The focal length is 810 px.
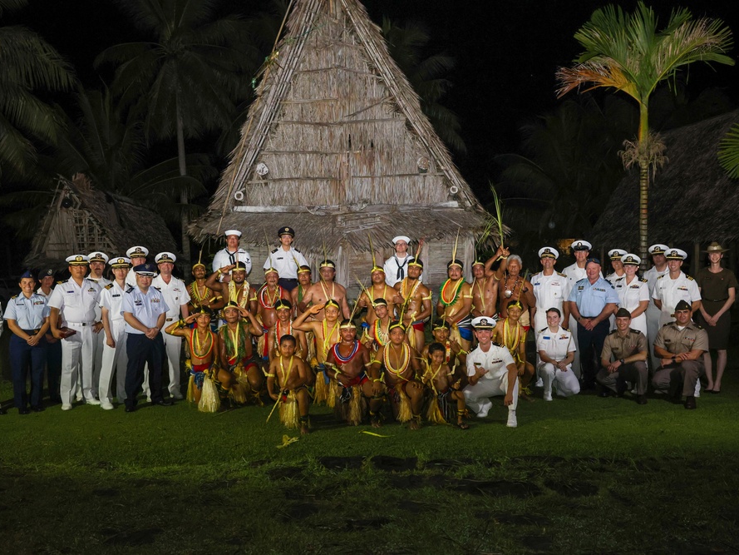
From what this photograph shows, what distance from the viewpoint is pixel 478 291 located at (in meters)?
10.9

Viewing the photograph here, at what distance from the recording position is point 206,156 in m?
30.9

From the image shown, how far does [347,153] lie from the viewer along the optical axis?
1640cm

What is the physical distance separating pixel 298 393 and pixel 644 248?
27.5 feet

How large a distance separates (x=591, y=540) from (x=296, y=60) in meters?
12.5

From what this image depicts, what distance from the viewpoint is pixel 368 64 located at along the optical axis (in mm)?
16330

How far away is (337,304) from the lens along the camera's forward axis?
366 inches

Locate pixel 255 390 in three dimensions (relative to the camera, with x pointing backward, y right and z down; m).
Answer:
(-9.71, -1.36, 1.35)

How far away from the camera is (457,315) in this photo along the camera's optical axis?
10694 millimetres

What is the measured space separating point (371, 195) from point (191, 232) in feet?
12.1

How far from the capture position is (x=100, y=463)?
7531mm

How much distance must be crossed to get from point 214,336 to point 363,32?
342 inches

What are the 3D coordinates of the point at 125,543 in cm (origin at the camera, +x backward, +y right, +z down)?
(-553, -166, 182)

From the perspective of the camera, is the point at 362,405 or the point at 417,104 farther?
the point at 417,104

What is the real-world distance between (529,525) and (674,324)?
16.3 ft

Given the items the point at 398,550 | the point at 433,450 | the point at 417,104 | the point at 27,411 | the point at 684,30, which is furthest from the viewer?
the point at 417,104

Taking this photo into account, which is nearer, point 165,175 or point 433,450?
point 433,450

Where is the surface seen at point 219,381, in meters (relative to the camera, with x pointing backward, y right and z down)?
(-9.61, -1.78, 1.23)

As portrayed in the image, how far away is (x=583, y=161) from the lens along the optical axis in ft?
99.2

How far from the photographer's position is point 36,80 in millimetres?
20462

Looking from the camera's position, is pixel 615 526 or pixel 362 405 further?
pixel 362 405

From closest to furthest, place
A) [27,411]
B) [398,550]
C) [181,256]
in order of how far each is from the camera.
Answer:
[398,550], [27,411], [181,256]

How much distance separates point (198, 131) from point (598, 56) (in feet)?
64.6
